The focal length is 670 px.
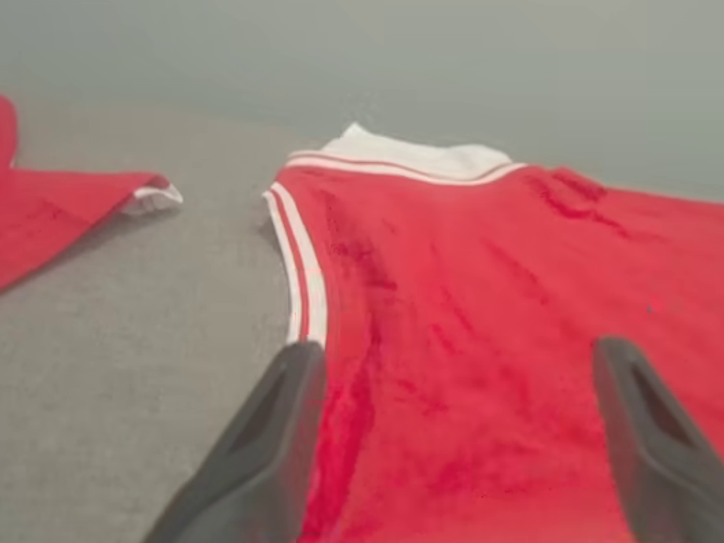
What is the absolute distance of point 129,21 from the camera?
73.0 centimetres

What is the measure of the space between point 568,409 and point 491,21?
56.3 cm

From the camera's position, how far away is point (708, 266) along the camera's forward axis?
0.355 metres

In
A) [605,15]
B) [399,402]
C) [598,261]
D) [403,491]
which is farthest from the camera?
[605,15]

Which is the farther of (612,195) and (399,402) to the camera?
(612,195)

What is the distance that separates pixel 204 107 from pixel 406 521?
2.156 feet

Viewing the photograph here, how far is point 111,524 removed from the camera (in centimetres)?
19.5

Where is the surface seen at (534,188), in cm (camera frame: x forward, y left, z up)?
(40.3, -10.4, 5.1)

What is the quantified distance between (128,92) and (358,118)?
0.241 m

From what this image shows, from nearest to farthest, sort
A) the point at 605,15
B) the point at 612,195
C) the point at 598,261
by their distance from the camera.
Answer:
the point at 598,261
the point at 612,195
the point at 605,15

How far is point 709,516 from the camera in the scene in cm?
6.6

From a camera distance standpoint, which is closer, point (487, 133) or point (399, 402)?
point (399, 402)

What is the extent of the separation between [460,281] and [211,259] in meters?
0.108

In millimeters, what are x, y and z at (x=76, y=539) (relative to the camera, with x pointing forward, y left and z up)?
(191, 77, -73)

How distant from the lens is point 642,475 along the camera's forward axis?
76 mm

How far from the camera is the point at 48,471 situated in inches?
8.17

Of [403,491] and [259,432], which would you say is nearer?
[259,432]

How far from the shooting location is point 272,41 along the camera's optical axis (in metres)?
0.732

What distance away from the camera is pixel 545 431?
23.1 centimetres

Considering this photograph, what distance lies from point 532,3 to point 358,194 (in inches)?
17.65

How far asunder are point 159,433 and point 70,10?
0.633 metres

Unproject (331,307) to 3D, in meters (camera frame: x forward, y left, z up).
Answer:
(0.278, 0.012, -0.015)

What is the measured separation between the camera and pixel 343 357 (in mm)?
253
